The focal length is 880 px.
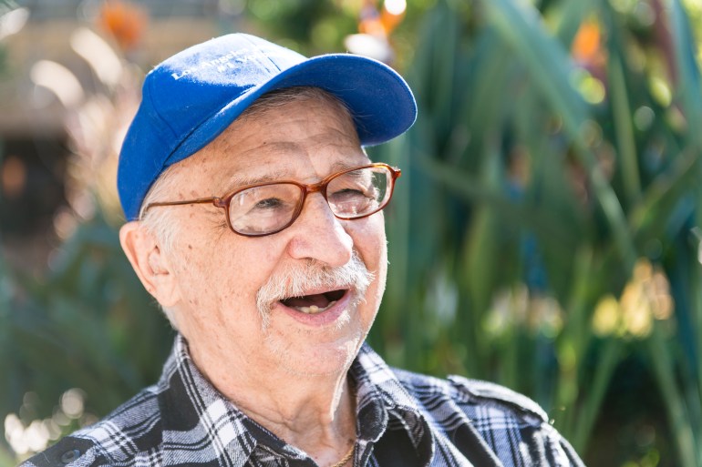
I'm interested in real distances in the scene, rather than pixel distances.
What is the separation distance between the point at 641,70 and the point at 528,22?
0.49 metres

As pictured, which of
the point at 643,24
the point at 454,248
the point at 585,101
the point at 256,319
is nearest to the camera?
the point at 256,319

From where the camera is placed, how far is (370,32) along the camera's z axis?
259 centimetres

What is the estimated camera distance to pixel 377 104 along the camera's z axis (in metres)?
1.40

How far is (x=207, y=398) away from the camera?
4.06 feet

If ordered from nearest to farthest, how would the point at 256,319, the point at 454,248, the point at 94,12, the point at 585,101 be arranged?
1. the point at 256,319
2. the point at 585,101
3. the point at 454,248
4. the point at 94,12

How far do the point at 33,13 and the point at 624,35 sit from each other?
4.90 meters

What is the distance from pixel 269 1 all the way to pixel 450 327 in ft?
11.5

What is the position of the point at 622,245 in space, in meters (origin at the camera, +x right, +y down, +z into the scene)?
(0.69, 0.03, 2.25)

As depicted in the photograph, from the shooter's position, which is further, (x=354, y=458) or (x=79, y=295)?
(x=79, y=295)

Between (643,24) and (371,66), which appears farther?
(643,24)

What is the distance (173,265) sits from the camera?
1279 mm

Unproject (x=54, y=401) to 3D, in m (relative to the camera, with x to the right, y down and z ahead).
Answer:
(-0.90, 0.51, 2.69)

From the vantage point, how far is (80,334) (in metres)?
2.56

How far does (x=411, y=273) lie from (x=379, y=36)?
689 millimetres

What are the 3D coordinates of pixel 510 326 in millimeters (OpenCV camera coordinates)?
(459, 268, 2547)

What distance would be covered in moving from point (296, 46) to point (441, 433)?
14.6 ft

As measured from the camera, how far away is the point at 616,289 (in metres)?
2.34

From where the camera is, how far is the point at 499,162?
2477mm

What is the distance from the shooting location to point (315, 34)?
5.45m

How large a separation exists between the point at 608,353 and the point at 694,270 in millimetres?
329

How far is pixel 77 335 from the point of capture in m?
2.57

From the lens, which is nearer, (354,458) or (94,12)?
(354,458)
